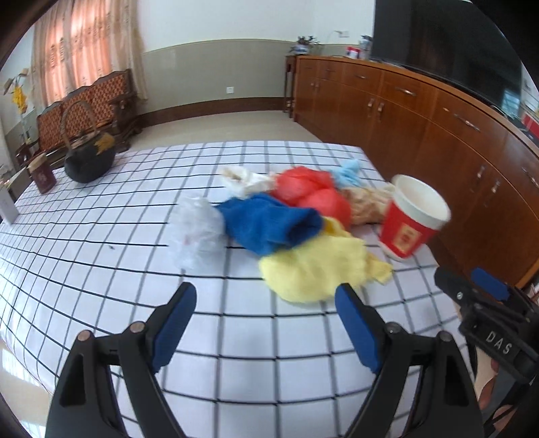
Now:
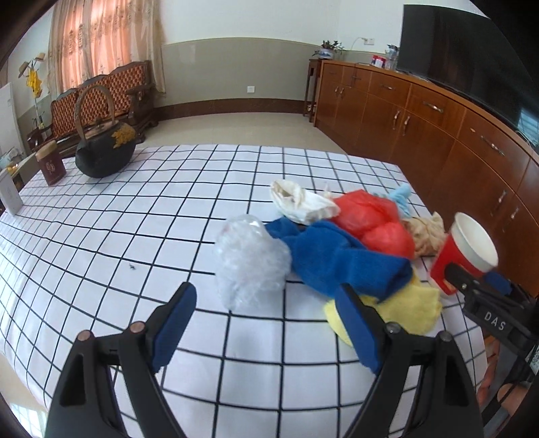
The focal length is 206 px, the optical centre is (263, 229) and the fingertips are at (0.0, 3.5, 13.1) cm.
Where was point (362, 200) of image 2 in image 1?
[297, 174]
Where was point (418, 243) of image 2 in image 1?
[360, 208]
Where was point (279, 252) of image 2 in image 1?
[212, 218]
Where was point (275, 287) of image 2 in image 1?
[210, 246]
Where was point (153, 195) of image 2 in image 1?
[130, 191]
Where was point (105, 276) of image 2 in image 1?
[90, 257]
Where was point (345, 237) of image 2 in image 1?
[274, 203]
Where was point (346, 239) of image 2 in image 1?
[273, 204]
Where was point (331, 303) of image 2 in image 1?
[263, 260]
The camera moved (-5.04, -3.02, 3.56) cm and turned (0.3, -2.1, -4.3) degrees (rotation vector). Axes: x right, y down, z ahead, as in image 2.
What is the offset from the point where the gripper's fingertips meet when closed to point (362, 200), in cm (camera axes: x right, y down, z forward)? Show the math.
Match in image 1: (297, 174)
Lens distortion: too large to triangulate
Depth by eye: about 19.5 cm
Right of the camera: about 10.4 cm
Down from the camera: about -3.0 cm
From the fingertips = (right, down, depth) - fingertips = (10.4, -3.0, 19.5) - (0.0, 3.5, 13.1) = (10.4, -6.5, 6.4) cm
If I closed now, would that point be between the fingertips? no
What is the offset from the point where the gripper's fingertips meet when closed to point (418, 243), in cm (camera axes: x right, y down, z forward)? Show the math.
Match in image 1: (360, 208)
Lens distortion: too large to triangulate
Depth by eye: about 18.1 cm
Right of the camera: about 17.4 cm
Down from the camera: about 1.5 cm
From the fingertips = (right, down, depth) - fingertips = (17.4, 1.5, 18.1) - (0.0, 3.5, 13.1) = (17.4, -2.0, 5.0) cm
If I closed now, would that point be between the fingertips? no
